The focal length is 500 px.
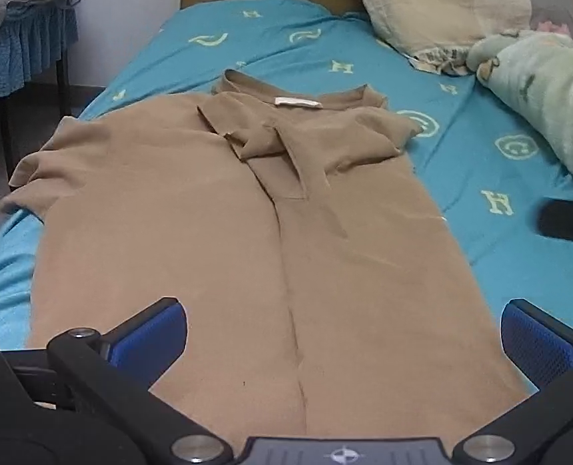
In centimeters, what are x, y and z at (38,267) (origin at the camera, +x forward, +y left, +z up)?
(33.7, 18.5, -2.9)

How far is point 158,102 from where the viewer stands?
1.768ft

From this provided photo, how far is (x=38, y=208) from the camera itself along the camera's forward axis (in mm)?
412

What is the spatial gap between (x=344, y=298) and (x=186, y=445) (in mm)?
300

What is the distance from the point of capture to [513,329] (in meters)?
0.120

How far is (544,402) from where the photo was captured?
0.224 feet

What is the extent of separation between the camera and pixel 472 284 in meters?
0.382

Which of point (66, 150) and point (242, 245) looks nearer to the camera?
point (242, 245)

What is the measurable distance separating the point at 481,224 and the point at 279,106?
293mm

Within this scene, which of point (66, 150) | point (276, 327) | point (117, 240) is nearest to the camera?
point (276, 327)

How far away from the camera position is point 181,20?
2.951ft

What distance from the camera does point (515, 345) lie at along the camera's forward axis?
0.119 metres

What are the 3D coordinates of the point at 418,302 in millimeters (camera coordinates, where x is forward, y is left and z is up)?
(362, -99, -54)

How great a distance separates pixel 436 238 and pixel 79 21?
1.222 metres

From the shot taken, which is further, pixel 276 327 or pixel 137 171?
pixel 137 171

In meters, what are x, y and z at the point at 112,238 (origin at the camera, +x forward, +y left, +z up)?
(0.378, 0.139, -0.007)

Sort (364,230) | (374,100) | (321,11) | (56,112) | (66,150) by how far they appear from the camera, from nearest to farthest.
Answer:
(364,230)
(66,150)
(374,100)
(321,11)
(56,112)

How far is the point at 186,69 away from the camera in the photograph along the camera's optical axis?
0.665m

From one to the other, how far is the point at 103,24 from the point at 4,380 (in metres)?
1.374

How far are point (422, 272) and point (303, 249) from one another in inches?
3.82

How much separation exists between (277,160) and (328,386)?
251 mm

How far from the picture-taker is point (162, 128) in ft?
1.633

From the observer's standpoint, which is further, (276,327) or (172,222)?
(172,222)
